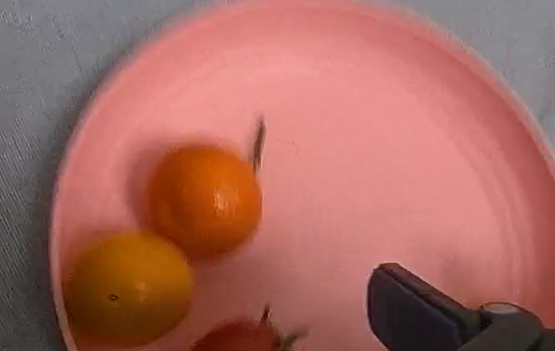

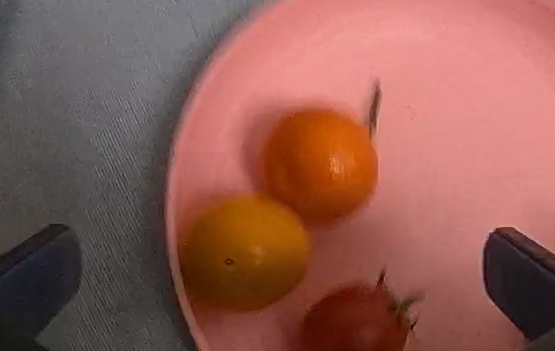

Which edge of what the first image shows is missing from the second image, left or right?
Right
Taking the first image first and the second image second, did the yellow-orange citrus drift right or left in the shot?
Right
